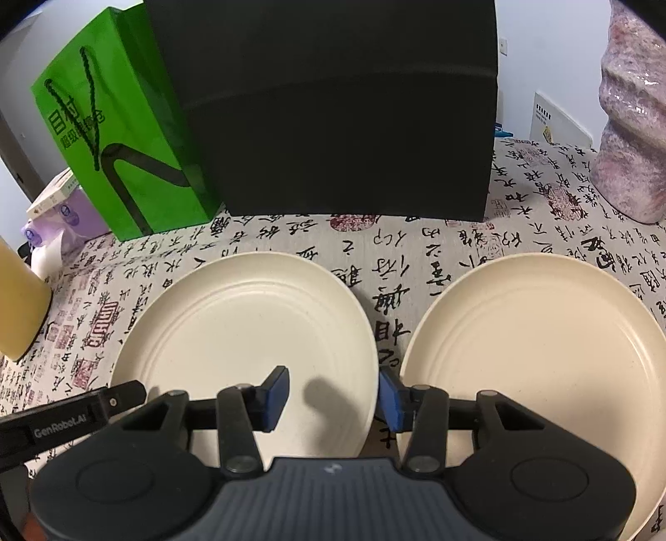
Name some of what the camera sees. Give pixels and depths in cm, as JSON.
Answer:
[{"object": "black box", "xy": [333, 104], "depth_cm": 19.4}]

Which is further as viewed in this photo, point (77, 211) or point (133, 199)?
point (77, 211)

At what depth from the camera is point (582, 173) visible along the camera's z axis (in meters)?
0.264

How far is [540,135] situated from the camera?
91.7cm

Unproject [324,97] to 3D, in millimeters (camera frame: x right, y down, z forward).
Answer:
(-7, -149, 191)

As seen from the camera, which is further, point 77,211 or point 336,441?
point 77,211

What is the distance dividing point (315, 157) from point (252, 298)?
0.128 meters

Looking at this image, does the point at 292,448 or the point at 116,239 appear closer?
the point at 292,448

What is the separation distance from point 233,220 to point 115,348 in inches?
7.34

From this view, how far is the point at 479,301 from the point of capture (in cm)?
18.6

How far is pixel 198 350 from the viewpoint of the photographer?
22.7cm

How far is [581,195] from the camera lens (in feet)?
0.797

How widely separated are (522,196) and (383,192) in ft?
0.484

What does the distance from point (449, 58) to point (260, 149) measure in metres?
0.172

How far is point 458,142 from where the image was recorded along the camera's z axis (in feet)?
0.631

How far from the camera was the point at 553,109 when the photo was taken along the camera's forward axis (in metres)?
0.750

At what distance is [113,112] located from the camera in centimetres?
20.9

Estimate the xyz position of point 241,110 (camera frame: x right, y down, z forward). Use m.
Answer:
(-0.076, -0.157, 0.212)
